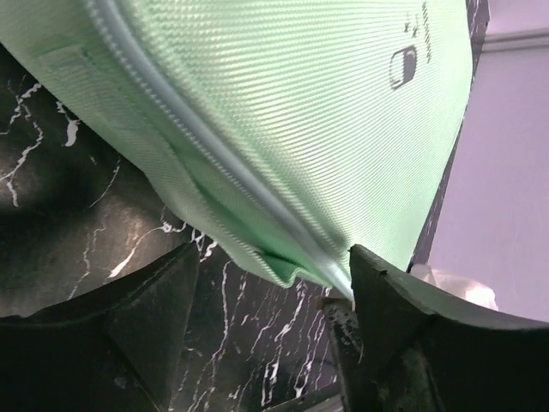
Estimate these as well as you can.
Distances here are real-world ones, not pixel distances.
direct distance the spot at (x=184, y=277)–the spot at (x=72, y=215): 6.7 cm
straight-line distance the spot at (x=155, y=288) to the spot at (x=246, y=328): 18.1 cm
further back: the spot at (x=72, y=215) or the spot at (x=246, y=328): the spot at (x=246, y=328)
